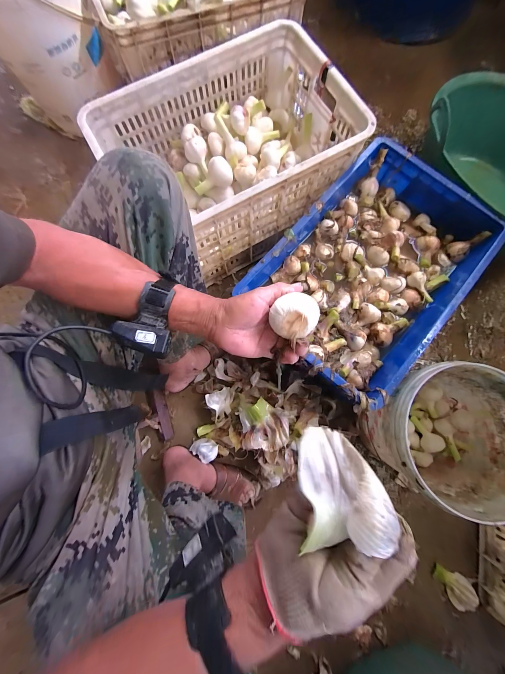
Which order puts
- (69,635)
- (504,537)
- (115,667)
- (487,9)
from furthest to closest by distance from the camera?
(487,9) > (504,537) > (69,635) > (115,667)

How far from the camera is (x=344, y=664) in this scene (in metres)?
0.550

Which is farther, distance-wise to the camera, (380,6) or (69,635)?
(380,6)

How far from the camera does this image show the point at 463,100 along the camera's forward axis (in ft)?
2.286

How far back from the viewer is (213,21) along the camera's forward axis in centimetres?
61.2

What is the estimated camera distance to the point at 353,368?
53.2 cm

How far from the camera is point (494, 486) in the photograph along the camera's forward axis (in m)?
0.460

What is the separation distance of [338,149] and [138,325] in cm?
50.6

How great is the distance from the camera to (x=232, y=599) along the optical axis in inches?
8.29

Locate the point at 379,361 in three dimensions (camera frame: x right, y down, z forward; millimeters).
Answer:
(273, 53, 529)

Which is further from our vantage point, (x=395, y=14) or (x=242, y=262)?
(x=395, y=14)

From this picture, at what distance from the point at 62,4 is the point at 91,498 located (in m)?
1.071

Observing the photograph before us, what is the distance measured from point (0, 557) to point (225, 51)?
0.942 m

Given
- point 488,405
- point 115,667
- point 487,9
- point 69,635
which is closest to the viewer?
point 115,667

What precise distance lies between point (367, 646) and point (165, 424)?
0.680 m

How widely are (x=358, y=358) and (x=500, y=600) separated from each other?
24.23 inches

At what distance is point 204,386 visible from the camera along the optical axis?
0.664 m

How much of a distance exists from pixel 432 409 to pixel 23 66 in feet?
4.475

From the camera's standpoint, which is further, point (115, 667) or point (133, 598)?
point (133, 598)

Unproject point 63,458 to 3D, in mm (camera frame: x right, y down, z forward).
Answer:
(-205, 132, 267)

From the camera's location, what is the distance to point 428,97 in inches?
36.78

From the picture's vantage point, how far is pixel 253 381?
61.2cm

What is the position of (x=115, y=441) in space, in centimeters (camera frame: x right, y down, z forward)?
(-20.3, 15.5, 36.4)
